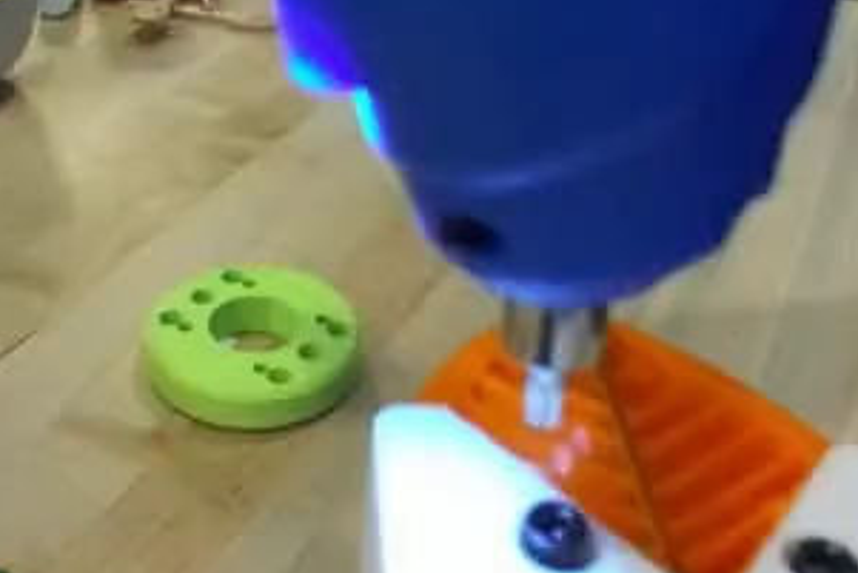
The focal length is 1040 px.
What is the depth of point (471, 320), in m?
0.463
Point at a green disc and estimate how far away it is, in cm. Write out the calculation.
Location: (249, 329)
Edge pixels: (143, 347), (357, 347)
Apparent size = 357 - 143 = 214 px
True size ≈ 8.5 cm
Distance = focal length · true size / apparent size = 1040 · 8.5 / 214 = 41.3 cm
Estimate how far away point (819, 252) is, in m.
0.521
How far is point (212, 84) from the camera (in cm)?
65.0
